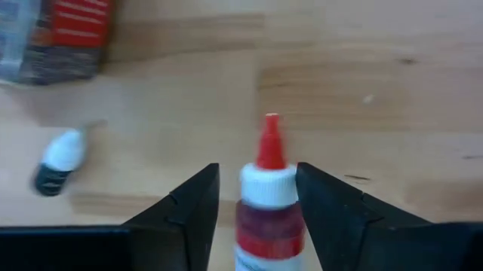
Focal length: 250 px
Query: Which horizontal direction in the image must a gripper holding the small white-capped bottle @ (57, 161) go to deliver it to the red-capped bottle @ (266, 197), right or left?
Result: Right.
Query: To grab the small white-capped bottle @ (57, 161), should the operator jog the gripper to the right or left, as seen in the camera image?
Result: Left.
